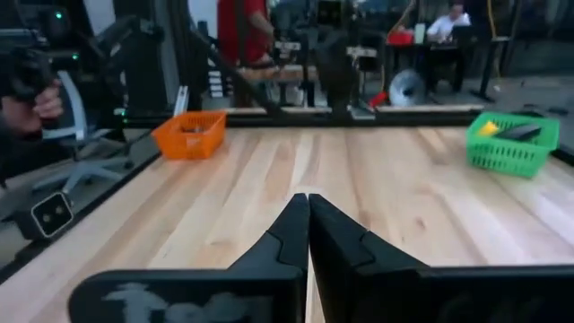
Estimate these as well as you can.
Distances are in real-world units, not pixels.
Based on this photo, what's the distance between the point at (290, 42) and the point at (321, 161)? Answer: About 8.8 in
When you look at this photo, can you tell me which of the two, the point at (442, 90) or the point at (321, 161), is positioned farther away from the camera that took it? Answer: The point at (442, 90)
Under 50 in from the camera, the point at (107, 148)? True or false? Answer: False
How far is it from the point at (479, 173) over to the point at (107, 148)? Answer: About 129.1 in
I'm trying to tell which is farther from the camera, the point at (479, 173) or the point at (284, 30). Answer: The point at (284, 30)
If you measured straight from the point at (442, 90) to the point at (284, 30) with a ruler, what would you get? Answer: About 158.2 in
